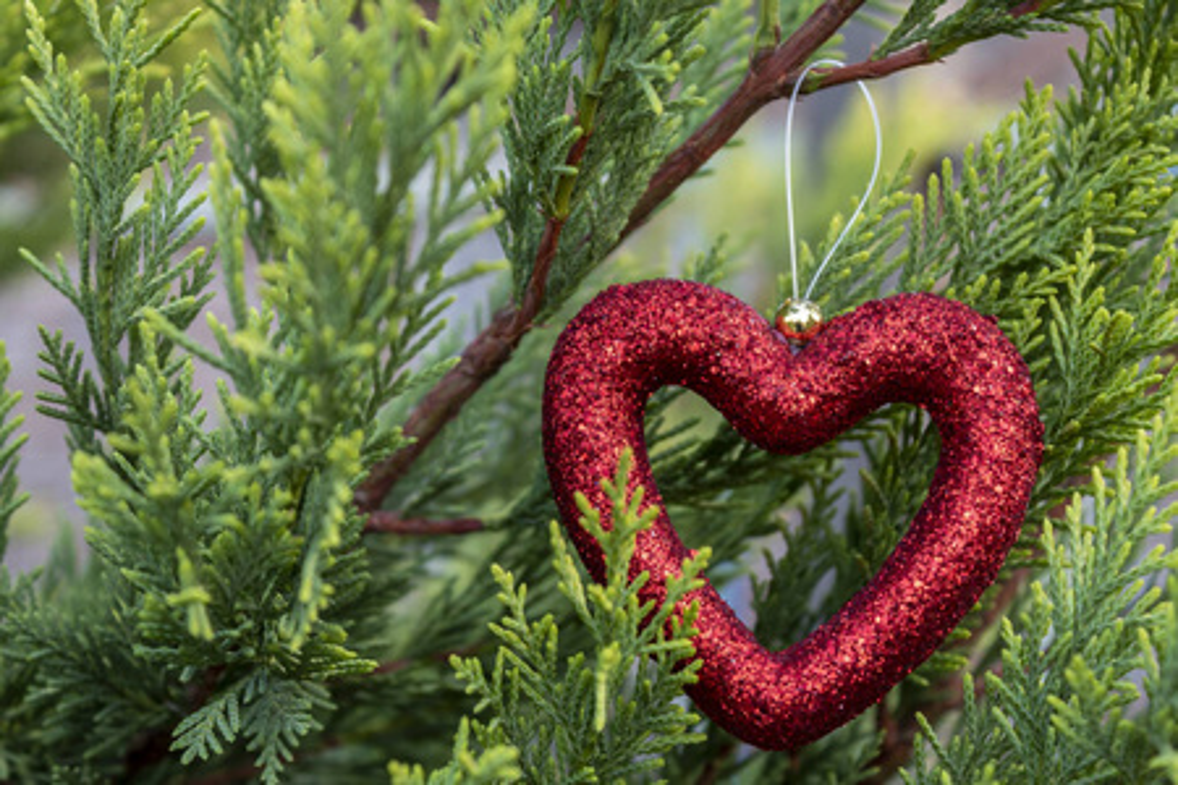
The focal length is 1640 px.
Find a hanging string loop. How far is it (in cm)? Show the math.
Pixel: (799, 304)
Endpoints: (797, 344), (838, 61)
Size in the image = √((838 - 797)² + (344 - 61)²) = 286 px
Actual size ≈ 5.7 cm
Depth = focal length · actual size / size in the image = 1640 · 5.7 / 286 = 32.7 cm
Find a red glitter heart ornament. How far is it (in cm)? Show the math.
Pixel: (802, 422)
Endpoints: (561, 338), (990, 579)
Size in the image = √((990 - 561)² + (579 - 338)²) = 492 px
Actual size ≈ 9.5 cm
Depth = focal length · actual size / size in the image = 1640 · 9.5 / 492 = 31.7 cm
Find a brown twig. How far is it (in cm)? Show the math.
Pixel: (417, 524)
Endpoints: (365, 524), (482, 527)
Size in the image = √((482 - 365)² + (527 - 524)²) = 117 px
Actual size ≈ 2.6 cm
Depth = focal length · actual size / size in the image = 1640 · 2.6 / 117 = 36.4 cm
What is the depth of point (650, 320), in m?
0.316
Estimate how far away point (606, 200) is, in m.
0.323
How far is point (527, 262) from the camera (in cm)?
33.1
